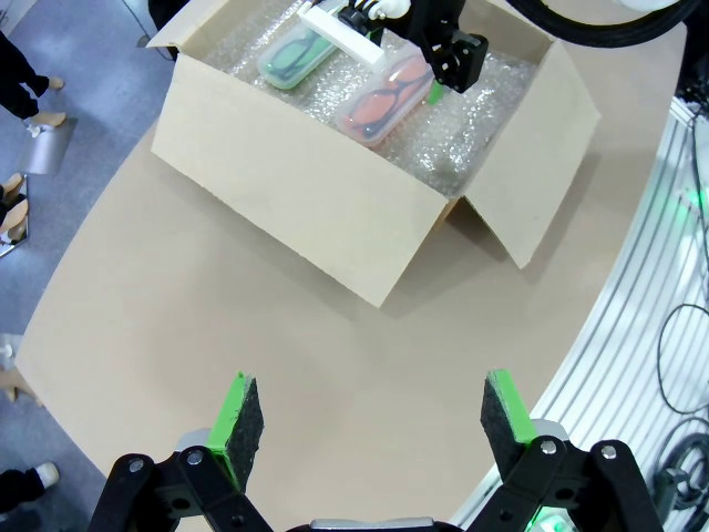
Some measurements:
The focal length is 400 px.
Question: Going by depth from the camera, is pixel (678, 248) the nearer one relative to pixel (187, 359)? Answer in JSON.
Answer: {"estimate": false}

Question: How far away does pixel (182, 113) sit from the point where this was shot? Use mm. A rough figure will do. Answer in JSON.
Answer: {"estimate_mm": 408}

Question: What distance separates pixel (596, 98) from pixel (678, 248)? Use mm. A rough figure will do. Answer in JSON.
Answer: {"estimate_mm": 346}

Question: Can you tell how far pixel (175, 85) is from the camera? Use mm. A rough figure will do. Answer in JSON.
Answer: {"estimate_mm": 399}

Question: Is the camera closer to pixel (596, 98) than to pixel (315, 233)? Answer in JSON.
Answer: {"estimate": false}

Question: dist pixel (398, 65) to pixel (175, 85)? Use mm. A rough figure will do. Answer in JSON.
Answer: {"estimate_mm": 272}

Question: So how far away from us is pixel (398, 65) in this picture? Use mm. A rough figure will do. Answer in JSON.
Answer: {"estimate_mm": 456}

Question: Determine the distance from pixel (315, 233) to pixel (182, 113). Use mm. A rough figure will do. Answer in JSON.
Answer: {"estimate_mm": 214}

